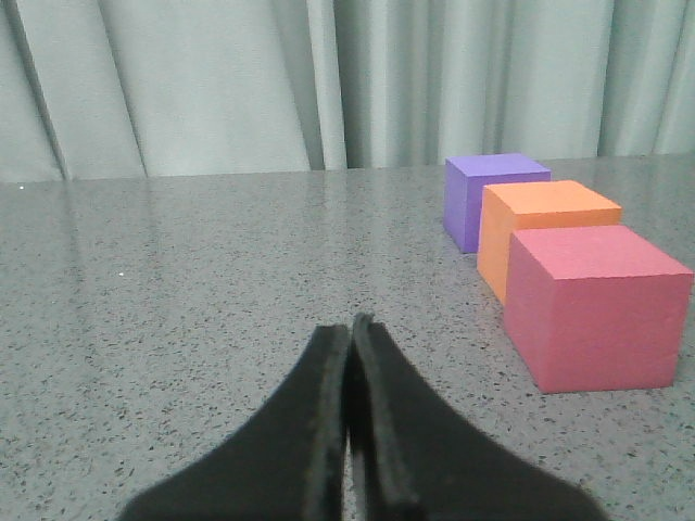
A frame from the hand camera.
Is pixel <675, 389> nearer to the point the photo was taken from than pixel <626, 448>? Reply YES or NO.
NO
Is pixel <232, 342> nearer to the point the photo was taken from than pixel <517, 182>? Reply YES or NO.
YES
Is pixel <36, 420> nearer to the point the photo was taken from than pixel <329, 303>? Reply YES or NO.
YES
How far are pixel <675, 389> and pixel <580, 469> from each other? A rough figure will do.
Straight line: 3 inches.
Can you tell how far pixel <580, 469> is from the camera? A rough figure will do.
Pixel <580, 469> sits about 8 inches away.
How much distance lies between pixel <626, 448> and pixel <329, 303>, point to point? A rough figure will do.
I'd say 7 inches.
